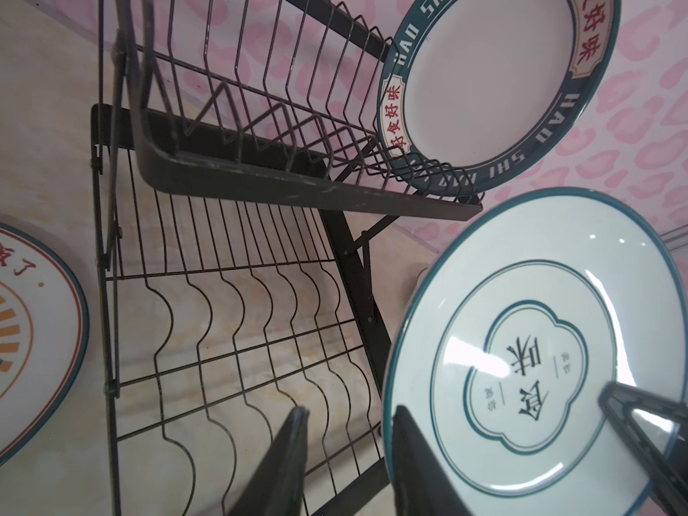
<question>Give me the depth of the navy lettered-rim plate seen at (495, 89). Use centimetres. Reply in plain English.</question>
<answer>In camera coordinates, the navy lettered-rim plate seen at (495, 89) has a depth of 23.7 centimetres.</answer>
<question>Is it the spot at pixel (680, 111) or the quatrefoil emblem seen at (535, 357) that's farther from the camera? Reply in plain English.</question>
<answer>In terms of distance to the camera, between the spot at pixel (680, 111) and the quatrefoil emblem seen at (535, 357) the larger belongs to the spot at pixel (680, 111).</answer>
<question>How much distance separates the camera from the spot at pixel (168, 323) in centimetres? Reply in plain English.</question>
<answer>The photo places the spot at pixel (168, 323) at a depth of 29.7 centimetres.</answer>
<question>What is the depth value of the spot at pixel (664, 424) in centimetres? Reply in plain English.</question>
<answer>Relative to the camera, the spot at pixel (664, 424) sits at a depth of 17.7 centimetres.</answer>
<question>How far does the camera sit from the spot at pixel (318, 426) in centimetres? Reply in plain English.</question>
<answer>Measured from the camera, the spot at pixel (318, 426) is 33.8 centimetres away.</answer>
<question>How long would a straight line from the quatrefoil emblem seen at (535, 357) to the navy lettered-rim plate seen at (495, 89) be in centimetres? Reply in plain English.</question>
<answer>The 3D distance between the quatrefoil emblem seen at (535, 357) and the navy lettered-rim plate seen at (495, 89) comes to 20.0 centimetres.</answer>
<question>I'd like to know which is nearer the camera: the spot at pixel (67, 52) or the spot at pixel (516, 428). Reply in plain English.</question>
<answer>Of the two, the spot at pixel (67, 52) and the spot at pixel (516, 428), the one nearest the camera is the spot at pixel (516, 428).</answer>
